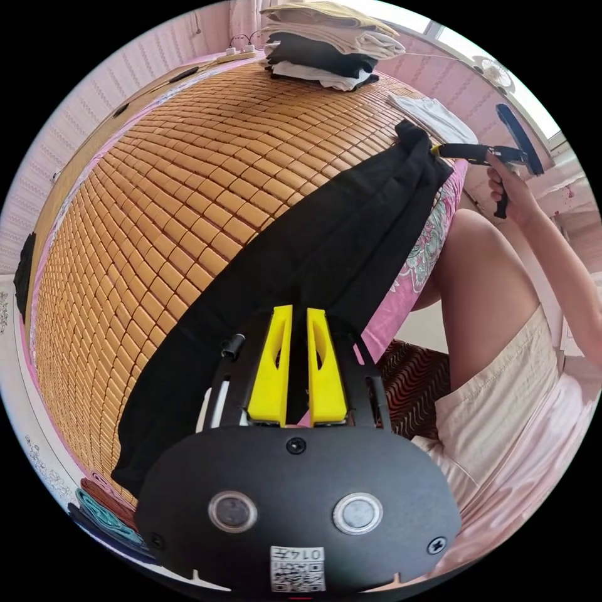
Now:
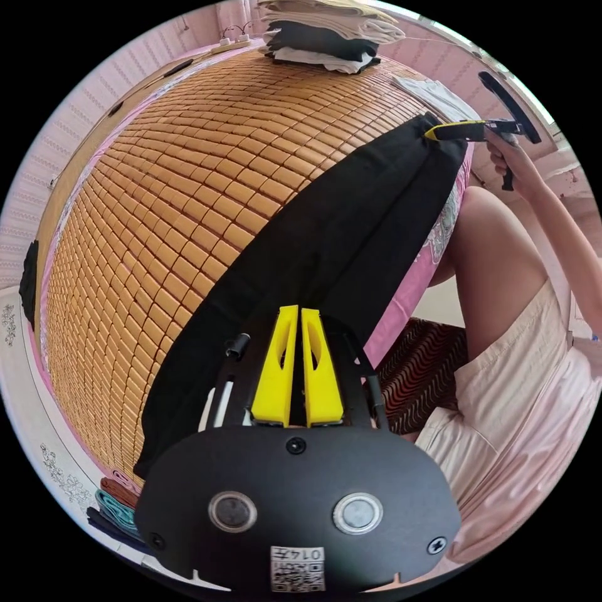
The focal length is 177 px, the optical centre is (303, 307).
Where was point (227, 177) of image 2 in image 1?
[207, 198]
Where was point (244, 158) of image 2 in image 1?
[225, 180]
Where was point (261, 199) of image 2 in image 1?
[236, 224]
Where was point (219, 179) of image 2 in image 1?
[199, 200]
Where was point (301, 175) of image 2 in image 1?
[279, 199]
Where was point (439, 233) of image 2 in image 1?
[422, 260]
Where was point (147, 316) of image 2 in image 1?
[126, 331]
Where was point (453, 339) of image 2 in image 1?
[436, 366]
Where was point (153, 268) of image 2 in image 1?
[133, 284]
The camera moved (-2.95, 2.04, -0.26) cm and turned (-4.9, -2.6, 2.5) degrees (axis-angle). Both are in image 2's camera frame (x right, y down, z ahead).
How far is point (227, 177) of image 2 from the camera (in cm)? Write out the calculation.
In image 1: (207, 198)
Lens distortion: too large to triangulate
Depth by eye ≈ 21.7 cm
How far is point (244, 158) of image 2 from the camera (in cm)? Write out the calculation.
In image 1: (225, 180)
Lens distortion: too large to triangulate
Depth by eye ≈ 21.5 cm
